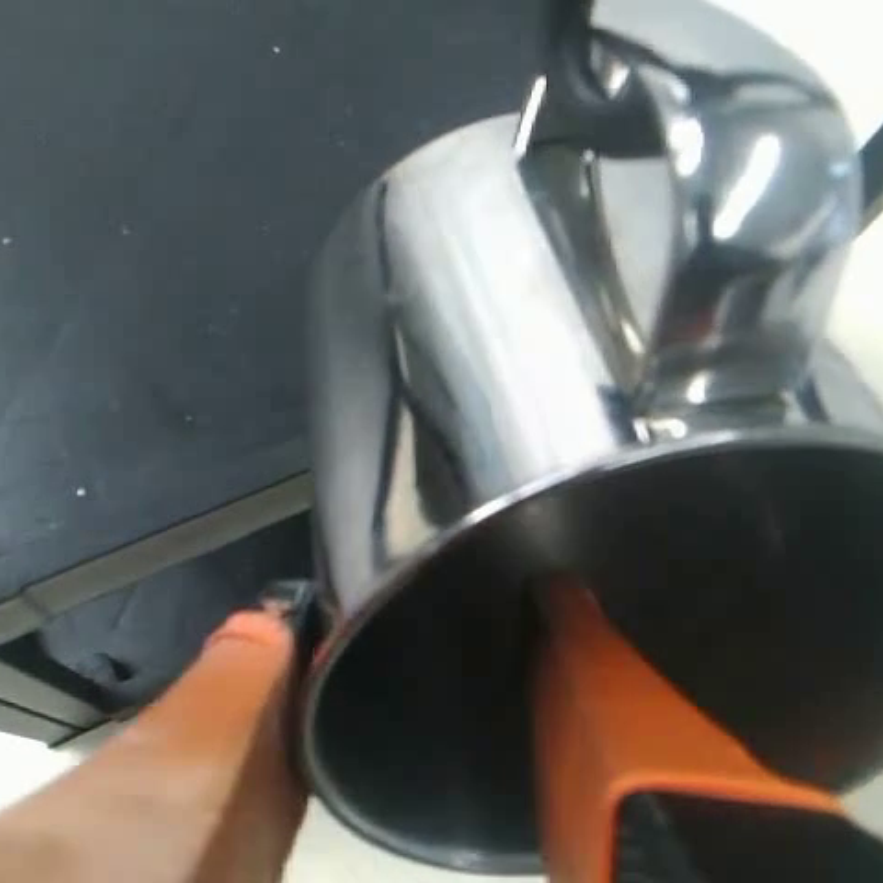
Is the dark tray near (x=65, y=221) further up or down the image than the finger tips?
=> up
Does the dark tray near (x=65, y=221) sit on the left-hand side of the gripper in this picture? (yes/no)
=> yes
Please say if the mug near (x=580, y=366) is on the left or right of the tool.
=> right
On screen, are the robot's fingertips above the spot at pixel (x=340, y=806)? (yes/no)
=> yes
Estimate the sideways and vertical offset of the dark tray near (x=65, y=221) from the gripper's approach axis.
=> left 78 millimetres; up 40 millimetres
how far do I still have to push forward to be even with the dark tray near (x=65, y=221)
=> about 101 millimetres
